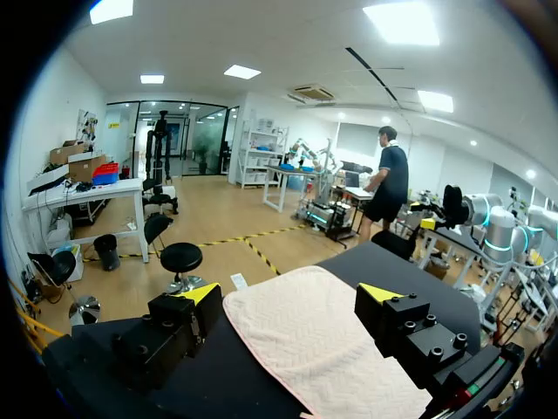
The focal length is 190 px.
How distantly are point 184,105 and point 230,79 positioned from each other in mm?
1359

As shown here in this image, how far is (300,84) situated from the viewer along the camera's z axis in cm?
246.1

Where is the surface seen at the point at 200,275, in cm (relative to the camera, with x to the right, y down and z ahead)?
(-67.7, 46.9, 130.3)

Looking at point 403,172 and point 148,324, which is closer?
point 148,324

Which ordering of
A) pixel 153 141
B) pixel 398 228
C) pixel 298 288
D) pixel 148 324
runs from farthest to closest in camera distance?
pixel 398 228 → pixel 153 141 → pixel 298 288 → pixel 148 324

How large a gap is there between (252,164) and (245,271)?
255.1 cm

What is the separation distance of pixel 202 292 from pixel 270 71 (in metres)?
2.94

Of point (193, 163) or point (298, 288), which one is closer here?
point (298, 288)

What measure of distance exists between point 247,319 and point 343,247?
2.02 metres

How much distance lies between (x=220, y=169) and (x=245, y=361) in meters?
4.30

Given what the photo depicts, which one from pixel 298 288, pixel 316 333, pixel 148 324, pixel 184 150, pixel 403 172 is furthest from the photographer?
pixel 184 150

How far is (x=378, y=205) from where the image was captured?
163.3 centimetres

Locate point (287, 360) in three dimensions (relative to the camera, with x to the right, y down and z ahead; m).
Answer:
(0.002, 0.264, 0.265)

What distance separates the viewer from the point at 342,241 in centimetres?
232.3

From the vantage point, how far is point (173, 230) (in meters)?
1.77

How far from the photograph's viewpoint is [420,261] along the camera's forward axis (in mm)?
1871

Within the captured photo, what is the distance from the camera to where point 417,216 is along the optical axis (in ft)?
6.39

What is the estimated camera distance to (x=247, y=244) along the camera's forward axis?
73.61 inches

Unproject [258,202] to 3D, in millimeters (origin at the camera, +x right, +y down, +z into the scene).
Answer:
(-476, -240, 3130)

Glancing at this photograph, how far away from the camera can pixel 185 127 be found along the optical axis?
320.4 centimetres

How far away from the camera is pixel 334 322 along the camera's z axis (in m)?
0.36

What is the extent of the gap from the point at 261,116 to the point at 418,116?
9.457 ft

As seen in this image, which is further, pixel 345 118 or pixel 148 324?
pixel 345 118
